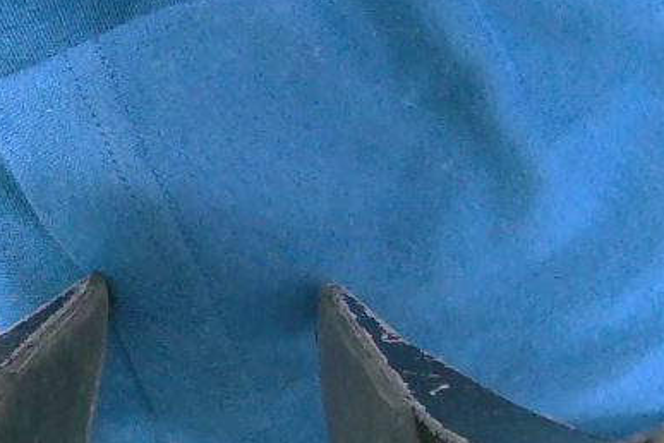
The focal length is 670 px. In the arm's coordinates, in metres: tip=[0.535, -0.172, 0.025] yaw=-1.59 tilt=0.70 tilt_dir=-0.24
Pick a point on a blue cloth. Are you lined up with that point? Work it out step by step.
Blue cloth: pixel (441, 57)
Where the gripper would land if it went straight down: (207, 291)
Gap right in the picture ≈ 0.051 m
Gap up in the picture ≈ 0.052 m
Picture right, in the arm's axes = (cos(yaw), sin(yaw)) = (cos(-1.59), sin(-1.59)) = (-0.019, -1.000)
Picture up, in the arm's axes = (-sin(yaw), cos(yaw)) = (1.000, -0.019)
Move = gap right · picture right + gap up · picture up = 0.051 · (-0.019, -1.000) + 0.052 · (1.000, -0.019) = (0.051, -0.052) m
Goal = tip + move = (0.535, -0.172) + (0.051, -0.052) = (0.586, -0.224) m
Length of the move = √(0.051² + (-0.052)²) = 0.073 m
Lined up (within 0.02 m)? 0.073 ≥ 0.02, so no
